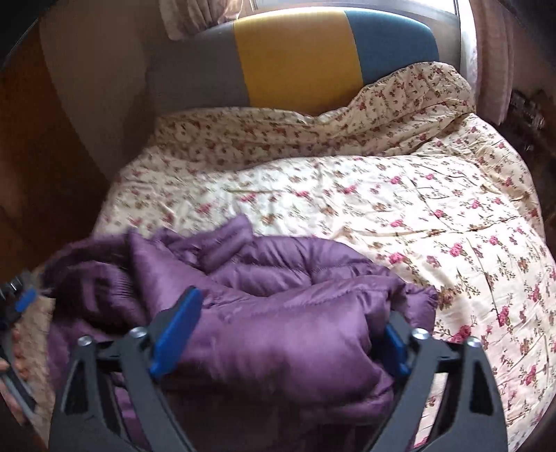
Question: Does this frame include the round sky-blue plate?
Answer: nope

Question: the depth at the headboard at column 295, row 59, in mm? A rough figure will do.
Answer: 496 mm

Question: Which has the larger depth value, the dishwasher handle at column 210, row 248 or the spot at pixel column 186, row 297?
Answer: dishwasher handle not visible

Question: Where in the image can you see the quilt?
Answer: column 417, row 216

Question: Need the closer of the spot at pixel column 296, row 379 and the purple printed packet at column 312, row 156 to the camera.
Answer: purple printed packet not visible

